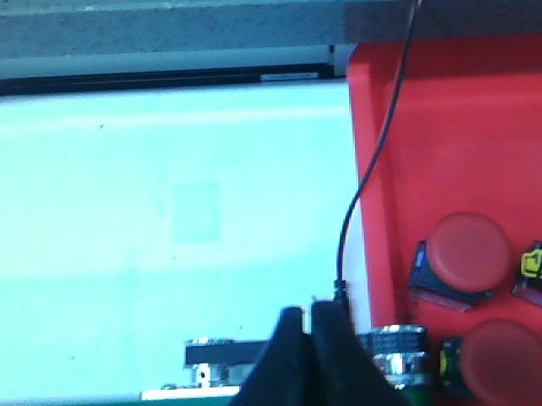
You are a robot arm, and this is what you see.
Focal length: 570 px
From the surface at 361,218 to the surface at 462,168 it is 7.3 cm.
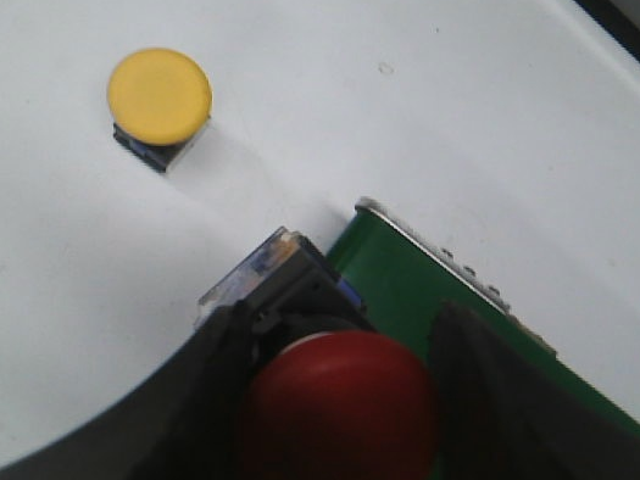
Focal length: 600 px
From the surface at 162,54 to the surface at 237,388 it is 16.0 cm.
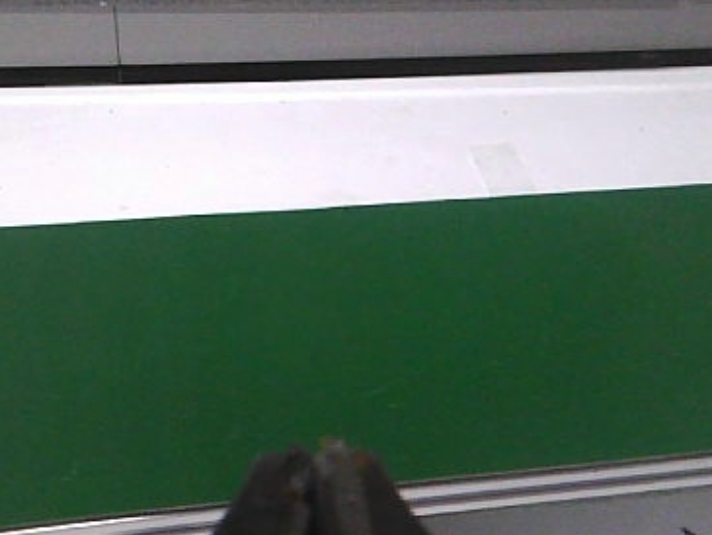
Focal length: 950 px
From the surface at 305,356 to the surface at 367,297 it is 4.3 cm.
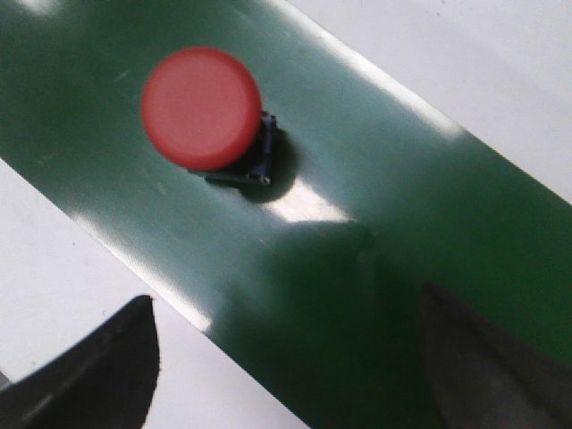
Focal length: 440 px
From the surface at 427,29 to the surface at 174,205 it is 18.8 cm.
